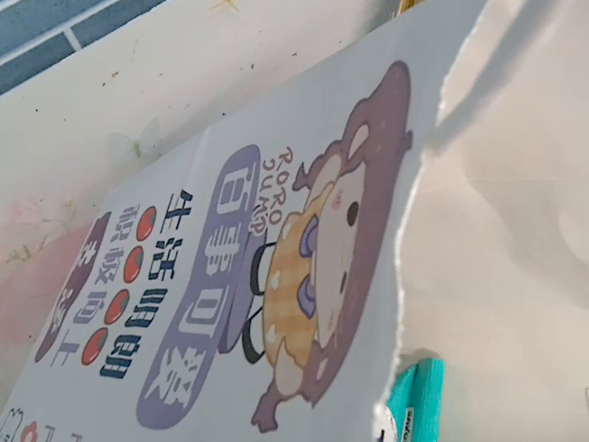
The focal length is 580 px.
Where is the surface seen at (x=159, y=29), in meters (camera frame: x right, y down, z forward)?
(-0.113, -0.148, 0.494)

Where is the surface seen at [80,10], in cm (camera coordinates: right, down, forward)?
(-18.0, -16.5, 50.0)

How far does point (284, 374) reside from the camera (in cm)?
12.1

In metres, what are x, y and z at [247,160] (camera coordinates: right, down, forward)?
(-0.015, -0.018, 0.191)

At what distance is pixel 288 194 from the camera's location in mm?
159

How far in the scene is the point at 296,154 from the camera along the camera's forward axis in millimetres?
165

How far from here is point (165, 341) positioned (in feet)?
0.575

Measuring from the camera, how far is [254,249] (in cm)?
16.1

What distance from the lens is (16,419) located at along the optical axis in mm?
232

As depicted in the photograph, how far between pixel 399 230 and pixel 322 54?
14.64 inches

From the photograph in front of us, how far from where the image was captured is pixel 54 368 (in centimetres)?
23.1

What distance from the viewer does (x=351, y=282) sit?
0.372 feet

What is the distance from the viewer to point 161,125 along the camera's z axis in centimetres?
44.9

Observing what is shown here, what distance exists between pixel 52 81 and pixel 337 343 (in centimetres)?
45.0

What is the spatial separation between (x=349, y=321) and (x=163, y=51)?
419 mm
